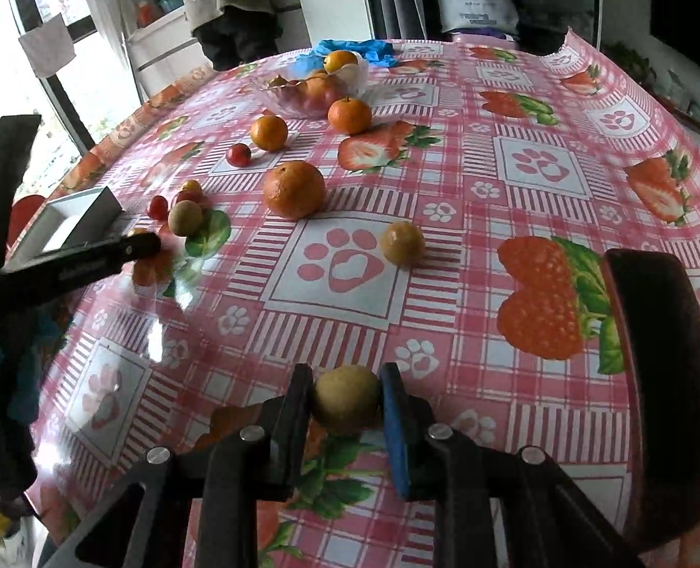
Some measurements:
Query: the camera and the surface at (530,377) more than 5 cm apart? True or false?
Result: true
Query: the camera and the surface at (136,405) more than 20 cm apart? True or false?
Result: false
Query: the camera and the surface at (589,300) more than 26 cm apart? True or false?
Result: false
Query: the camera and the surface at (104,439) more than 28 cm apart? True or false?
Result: false
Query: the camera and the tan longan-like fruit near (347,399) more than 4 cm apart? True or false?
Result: true
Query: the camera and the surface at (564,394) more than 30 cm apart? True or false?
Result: false
